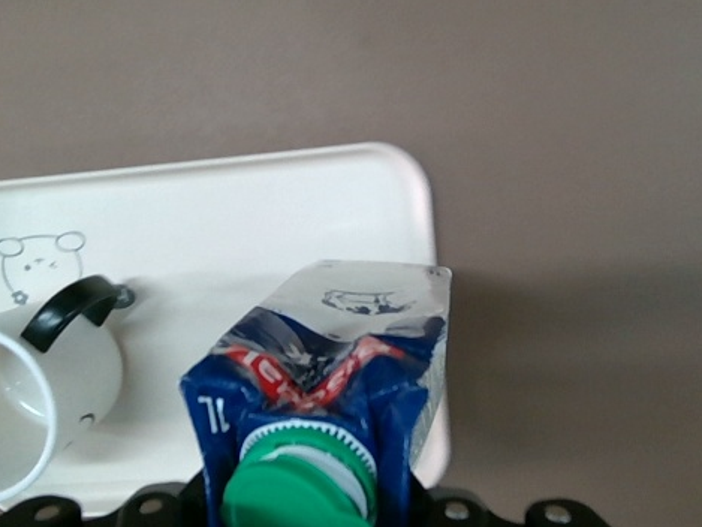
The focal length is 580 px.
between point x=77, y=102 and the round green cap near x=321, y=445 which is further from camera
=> point x=77, y=102
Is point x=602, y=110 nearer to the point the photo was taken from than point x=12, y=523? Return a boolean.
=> false
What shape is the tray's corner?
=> The tray's corner is rounded.
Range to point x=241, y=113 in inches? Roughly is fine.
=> around 14 inches
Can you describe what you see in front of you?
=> I see a blue and white carton with a green cap and a white mug with a black handle, with a white tray beneath them on a plain grey-brown surface.
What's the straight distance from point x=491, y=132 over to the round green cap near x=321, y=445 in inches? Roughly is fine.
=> around 11 inches
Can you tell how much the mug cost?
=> No, the photo can't show that.
